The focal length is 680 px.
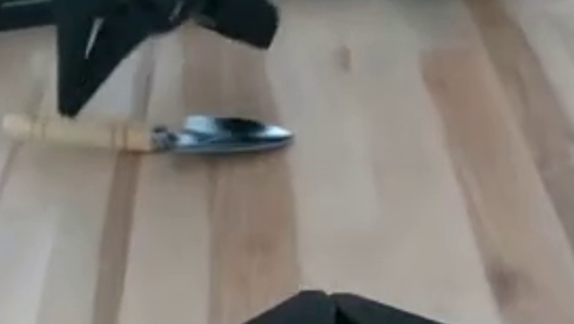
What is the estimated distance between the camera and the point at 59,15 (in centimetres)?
35.5

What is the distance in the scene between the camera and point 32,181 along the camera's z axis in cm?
40.5

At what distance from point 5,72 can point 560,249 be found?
0.389m

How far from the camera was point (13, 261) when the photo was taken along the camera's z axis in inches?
14.19

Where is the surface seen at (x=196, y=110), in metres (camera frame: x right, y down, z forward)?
(-0.058, -0.032, 0.437)

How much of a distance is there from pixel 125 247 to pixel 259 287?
0.079m

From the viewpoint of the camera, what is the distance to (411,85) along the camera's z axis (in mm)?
434

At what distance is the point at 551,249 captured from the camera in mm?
331

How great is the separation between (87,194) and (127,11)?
10.7cm

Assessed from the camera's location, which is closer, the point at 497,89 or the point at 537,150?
the point at 537,150

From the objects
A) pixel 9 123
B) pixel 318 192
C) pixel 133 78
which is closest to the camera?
pixel 318 192

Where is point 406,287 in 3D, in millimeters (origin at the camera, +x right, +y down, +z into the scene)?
(56, 60, 323)

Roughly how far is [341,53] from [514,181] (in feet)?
0.504

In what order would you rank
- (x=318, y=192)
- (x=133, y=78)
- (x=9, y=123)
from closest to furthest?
1. (x=318, y=192)
2. (x=9, y=123)
3. (x=133, y=78)

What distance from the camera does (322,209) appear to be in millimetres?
366

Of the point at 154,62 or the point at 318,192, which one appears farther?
the point at 154,62

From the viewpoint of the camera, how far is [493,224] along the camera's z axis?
13.64 inches

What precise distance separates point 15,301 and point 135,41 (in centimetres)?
15.0

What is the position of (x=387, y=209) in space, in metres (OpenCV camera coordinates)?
(0.053, 0.025, 0.361)

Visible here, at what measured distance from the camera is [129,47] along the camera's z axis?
0.371 m

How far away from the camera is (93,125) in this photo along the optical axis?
416 mm

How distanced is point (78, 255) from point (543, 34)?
12.73 inches
